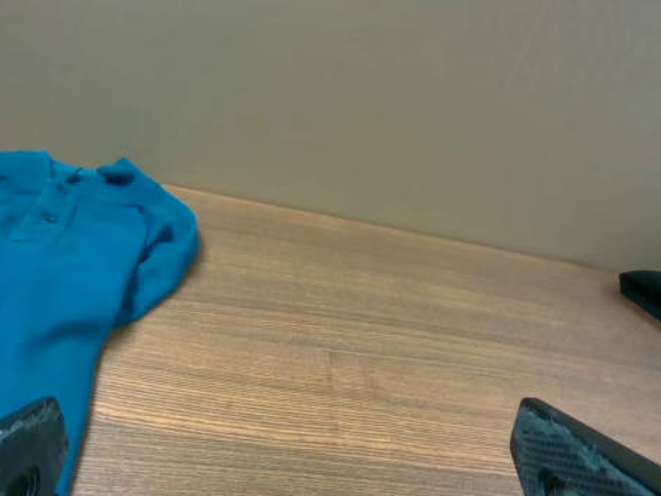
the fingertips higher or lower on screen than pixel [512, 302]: Lower
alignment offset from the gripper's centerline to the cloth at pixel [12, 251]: Left by 21.5 centimetres, then down by 7.8 centimetres
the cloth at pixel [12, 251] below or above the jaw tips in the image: Above
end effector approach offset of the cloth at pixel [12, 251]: 24.6 centimetres
